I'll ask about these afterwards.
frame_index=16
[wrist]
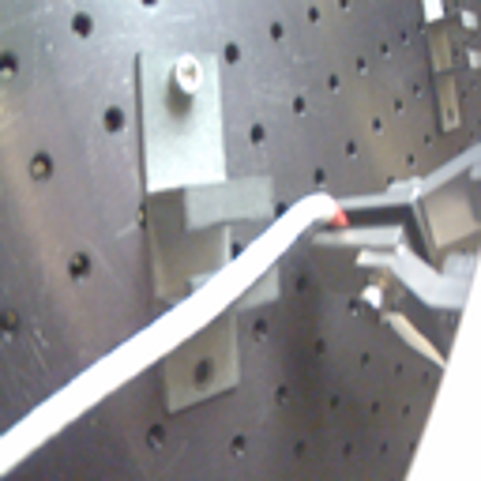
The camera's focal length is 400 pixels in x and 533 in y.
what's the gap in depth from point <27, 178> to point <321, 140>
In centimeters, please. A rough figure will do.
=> 6
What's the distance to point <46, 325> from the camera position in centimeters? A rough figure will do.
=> 10
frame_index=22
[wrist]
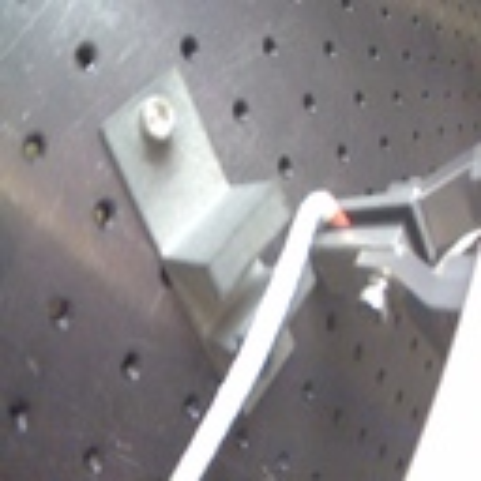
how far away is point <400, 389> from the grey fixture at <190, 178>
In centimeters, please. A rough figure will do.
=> 15
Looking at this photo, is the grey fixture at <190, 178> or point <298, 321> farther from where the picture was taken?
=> point <298, 321>
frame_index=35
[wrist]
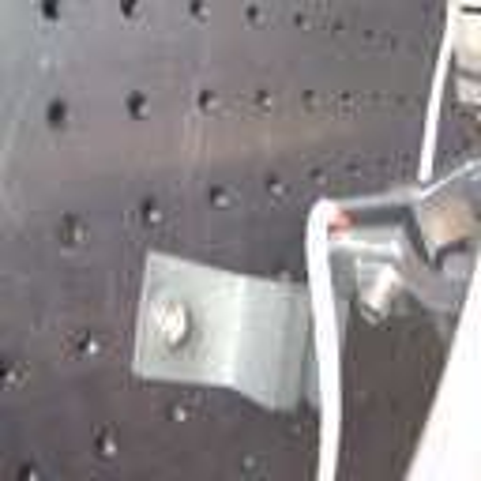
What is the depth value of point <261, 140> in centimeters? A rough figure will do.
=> 14
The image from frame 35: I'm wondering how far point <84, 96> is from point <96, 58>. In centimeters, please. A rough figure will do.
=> 1
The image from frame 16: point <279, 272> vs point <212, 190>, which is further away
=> point <279, 272>
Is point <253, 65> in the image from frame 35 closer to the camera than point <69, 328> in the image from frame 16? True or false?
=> False.
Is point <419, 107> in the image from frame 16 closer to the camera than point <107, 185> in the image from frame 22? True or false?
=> False.
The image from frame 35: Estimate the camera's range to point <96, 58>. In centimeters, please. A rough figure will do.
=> 10
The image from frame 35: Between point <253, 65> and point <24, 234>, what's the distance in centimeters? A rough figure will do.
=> 9
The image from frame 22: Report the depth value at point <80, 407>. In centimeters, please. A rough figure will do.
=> 10
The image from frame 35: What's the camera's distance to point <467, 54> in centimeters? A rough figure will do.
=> 29
